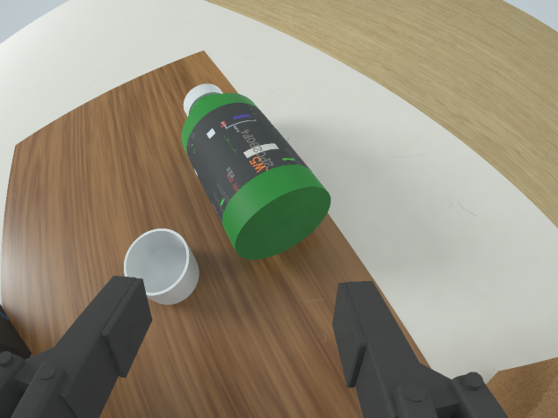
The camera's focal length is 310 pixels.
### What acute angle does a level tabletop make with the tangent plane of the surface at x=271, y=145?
25 degrees

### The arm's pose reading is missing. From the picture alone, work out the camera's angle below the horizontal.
57 degrees

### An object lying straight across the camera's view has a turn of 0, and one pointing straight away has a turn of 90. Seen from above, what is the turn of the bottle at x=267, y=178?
61 degrees

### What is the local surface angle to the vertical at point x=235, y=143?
81 degrees

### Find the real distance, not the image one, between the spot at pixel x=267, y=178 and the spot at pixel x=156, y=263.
3 inches

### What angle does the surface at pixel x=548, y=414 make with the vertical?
90 degrees

